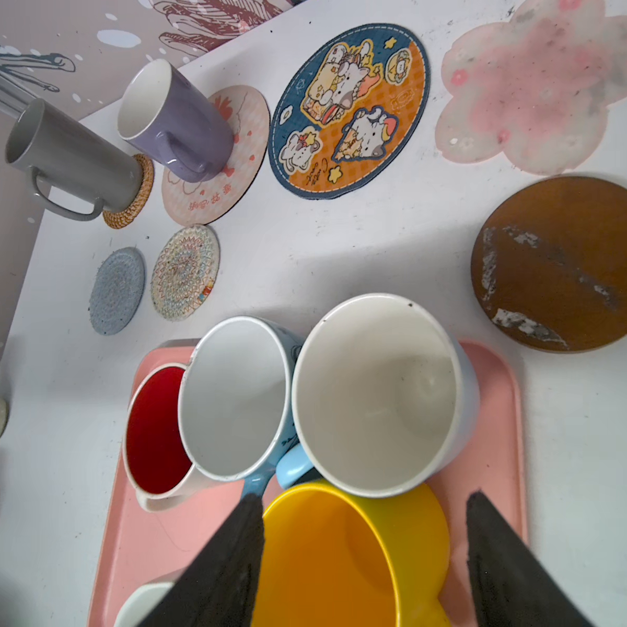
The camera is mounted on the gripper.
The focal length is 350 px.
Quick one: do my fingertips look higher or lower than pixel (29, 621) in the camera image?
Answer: higher
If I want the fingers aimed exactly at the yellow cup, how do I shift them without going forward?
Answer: 0.5 centimetres to the left, 15.5 centimetres down
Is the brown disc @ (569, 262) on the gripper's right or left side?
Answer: right
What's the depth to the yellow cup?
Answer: about 23.6 centimetres
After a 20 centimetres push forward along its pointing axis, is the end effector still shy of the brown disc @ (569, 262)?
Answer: no
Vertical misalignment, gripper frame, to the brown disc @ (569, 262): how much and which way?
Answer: 1.4 centimetres up
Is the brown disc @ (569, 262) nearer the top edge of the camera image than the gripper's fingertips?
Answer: yes
